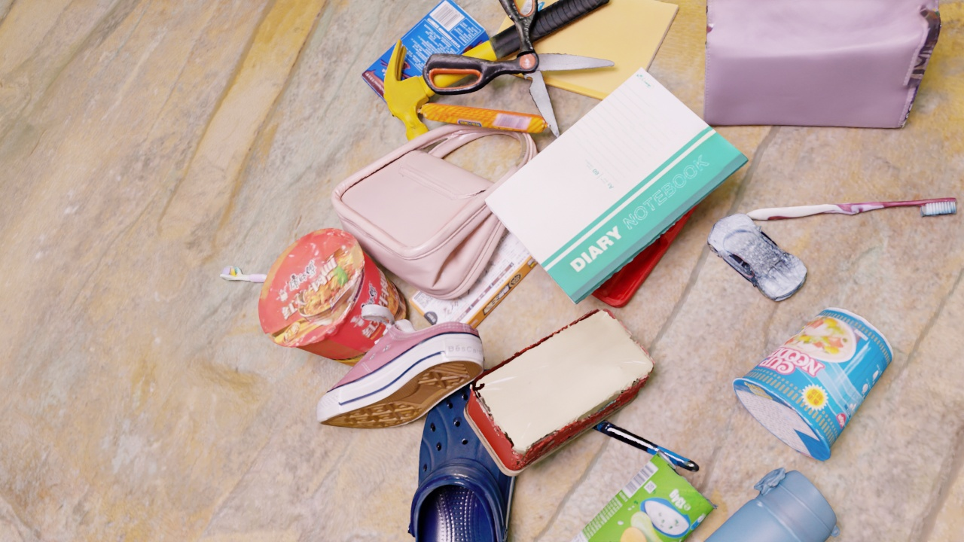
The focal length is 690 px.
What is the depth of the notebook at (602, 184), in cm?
67.1
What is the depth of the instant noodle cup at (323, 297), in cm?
76.2
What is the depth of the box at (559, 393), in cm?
64.6
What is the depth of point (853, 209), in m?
0.68
